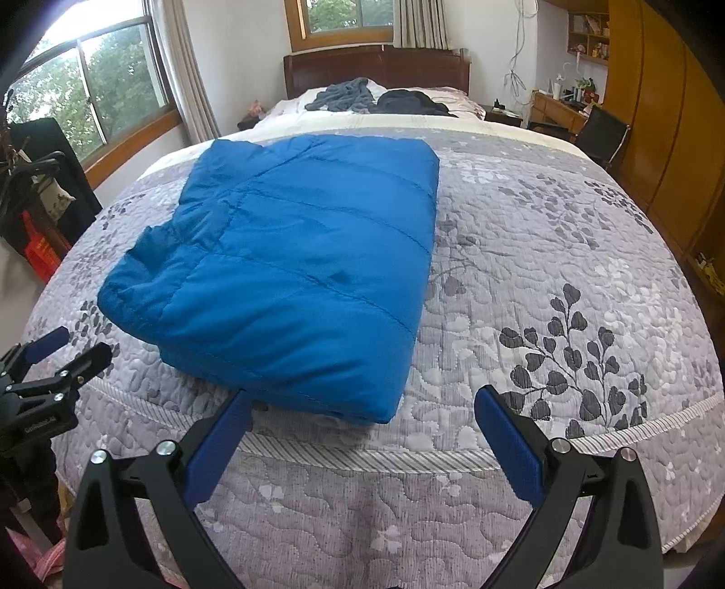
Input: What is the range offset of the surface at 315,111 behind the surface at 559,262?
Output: The surface at 315,111 sits deeper in the scene than the surface at 559,262, by 1.525 m.
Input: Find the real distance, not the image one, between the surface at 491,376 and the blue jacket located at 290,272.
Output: Measured point to point, the surface at 491,376 and the blue jacket located at 290,272 are 0.164 m apart.
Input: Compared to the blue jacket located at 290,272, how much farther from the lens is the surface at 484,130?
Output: Measured from the camera, the surface at 484,130 sits behind the blue jacket located at 290,272 by 0.407 m.
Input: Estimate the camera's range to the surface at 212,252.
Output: The surface at 212,252 appears at a camera distance of 0.149 m.
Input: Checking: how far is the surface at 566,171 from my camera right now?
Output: From the viewpoint of this photo, the surface at 566,171 is 0.420 m away.
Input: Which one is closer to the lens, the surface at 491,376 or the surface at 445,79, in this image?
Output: For the surface at 491,376 versus the surface at 445,79, closer to the camera is the surface at 491,376.
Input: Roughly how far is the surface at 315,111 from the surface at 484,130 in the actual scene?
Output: The real-world distance between the surface at 315,111 and the surface at 484,130 is approximately 1.797 m.
